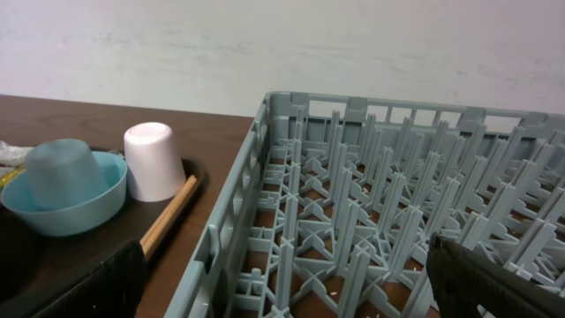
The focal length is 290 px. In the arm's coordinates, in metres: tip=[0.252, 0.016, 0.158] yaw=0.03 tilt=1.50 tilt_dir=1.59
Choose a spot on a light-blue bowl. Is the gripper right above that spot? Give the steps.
Light-blue bowl: at (67, 221)
Spot straight below the gripper: below the picture
Error right in the picture ~ -0.211 m
Error up in the picture ~ 0.153 m
Picture right, in the arm's axes = (cos(yaw), sin(yaw)) = (cos(0.03), sin(0.03)) = (1.000, 0.030)
Picture up, in the arm's axes = (-sin(yaw), cos(yaw)) = (-0.030, 1.000)
Move = error right * picture right + error up * picture up = -0.211 * (1.000, 0.030) + 0.153 * (-0.030, 1.000) = (-0.216, 0.147) m
Goal = tip + move = (0.252, 0.016) + (-0.216, 0.147) = (0.036, 0.163) m
Distance to move = sqrt((-0.216)**2 + 0.147**2) = 0.261 m
Lined up (within 0.02 m)? 0.261 >= 0.02, so no
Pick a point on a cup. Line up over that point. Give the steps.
Cup: at (155, 171)
Spot straight below the gripper: below the picture
Error right in the picture ~ -0.146 m
Error up in the picture ~ 0.226 m
Picture right, in the arm's axes = (cos(yaw), sin(yaw)) = (cos(0.03), sin(0.03)) = (1.000, 0.030)
Picture up, in the arm's axes = (-sin(yaw), cos(yaw)) = (-0.030, 1.000)
Move = error right * picture right + error up * picture up = -0.146 * (1.000, 0.030) + 0.226 * (-0.030, 1.000) = (-0.153, 0.222) m
Goal = tip + move = (0.252, 0.016) + (-0.153, 0.222) = (0.099, 0.238) m
Distance to move = sqrt((-0.153)**2 + 0.222**2) = 0.270 m
Lined up before moving (within 0.02 m)? 0.270 >= 0.02, so no
